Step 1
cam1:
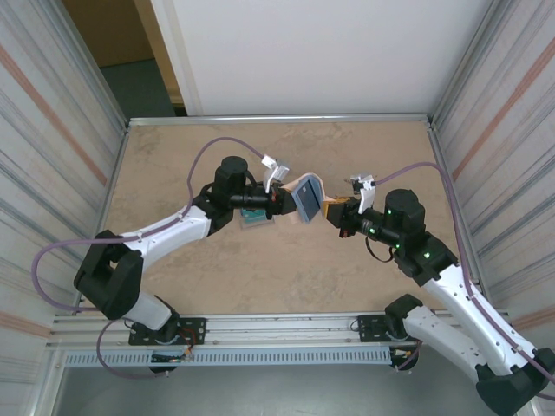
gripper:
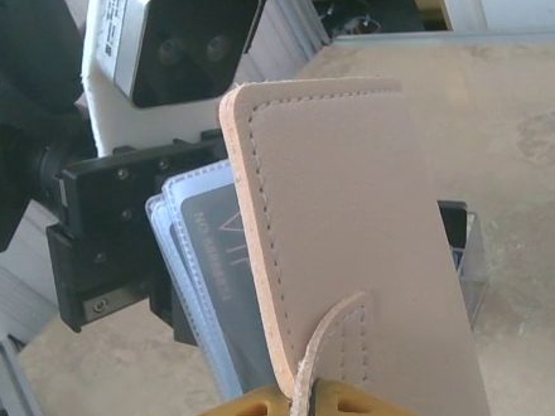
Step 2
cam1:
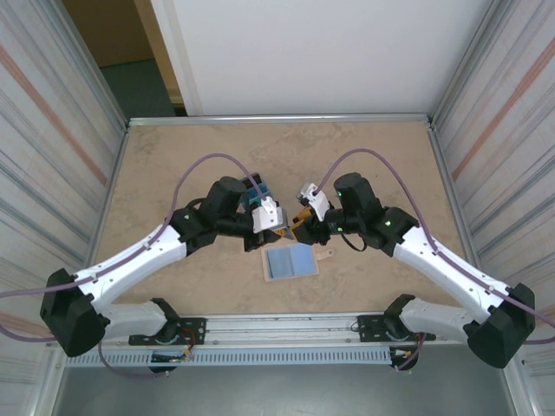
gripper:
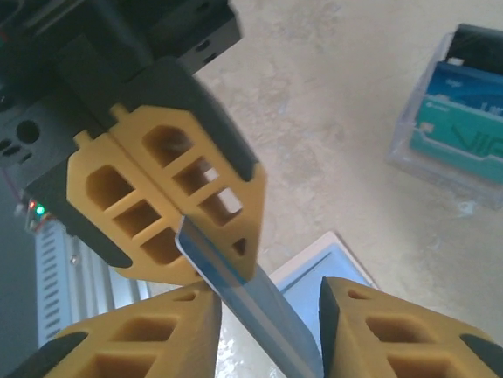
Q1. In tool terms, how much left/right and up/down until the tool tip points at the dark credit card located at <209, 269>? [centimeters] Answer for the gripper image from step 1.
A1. left by 2.5 and up by 0.5

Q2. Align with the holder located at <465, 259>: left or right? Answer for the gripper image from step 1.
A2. right

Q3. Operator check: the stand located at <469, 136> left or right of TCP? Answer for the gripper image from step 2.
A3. right

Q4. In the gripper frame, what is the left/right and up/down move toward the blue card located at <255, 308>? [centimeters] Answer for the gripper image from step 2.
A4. left by 0.5 and down by 0.6

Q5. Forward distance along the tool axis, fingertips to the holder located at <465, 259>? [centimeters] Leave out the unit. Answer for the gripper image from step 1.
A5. 26.6

